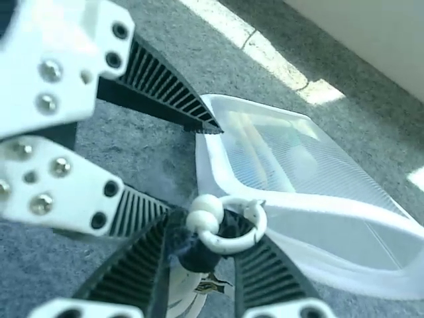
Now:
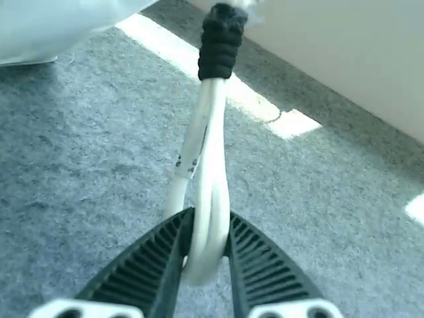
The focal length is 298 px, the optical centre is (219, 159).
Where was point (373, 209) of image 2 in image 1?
[377, 173]
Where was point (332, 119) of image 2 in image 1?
[357, 90]
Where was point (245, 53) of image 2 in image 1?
[283, 21]
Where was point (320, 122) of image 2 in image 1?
[344, 93]
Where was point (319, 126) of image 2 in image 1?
[342, 96]
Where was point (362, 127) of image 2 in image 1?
[385, 99]
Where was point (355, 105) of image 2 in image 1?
[383, 76]
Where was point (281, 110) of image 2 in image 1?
[309, 79]
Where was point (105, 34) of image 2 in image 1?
[160, 3]
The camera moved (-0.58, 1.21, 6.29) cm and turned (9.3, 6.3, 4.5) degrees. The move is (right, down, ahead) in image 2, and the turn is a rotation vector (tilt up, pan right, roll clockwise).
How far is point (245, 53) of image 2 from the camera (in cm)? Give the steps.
Match in image 1: (283, 21)
Lens distortion: small
Without the rotation = (283, 21) rotated by (-9.3, -6.3, -4.5) degrees = (238, 75)
Shift in y = 75 - 53 = 22 px
Pixels from centre = 75 - 159 = -84 px
Depth = (focal length * move down - pixels from centre * move ahead) / shift = (298 * 1.21 - (-84) * 6.29) / 22 = (360.58 - (-528.36)) / 22 = 888.94 / 22 = 40.4 cm
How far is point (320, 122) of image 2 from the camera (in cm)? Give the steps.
Match in image 1: (344, 93)
Lens distortion: small
Without the rotation = (344, 93) rotated by (-9.3, -6.3, -4.5) degrees = (301, 136)
Shift in x = 301 - 320 = -19 px
Pixels from centre = 301 - 219 = 82 px
Depth = (focal length * move right - pixels from centre * move ahead) / shift = (298 * (-0.58) - 82 * 6.29) / (-19) = (-172.84 - 515.78) / (-19) = -688.62 / (-19) = 36.2 cm
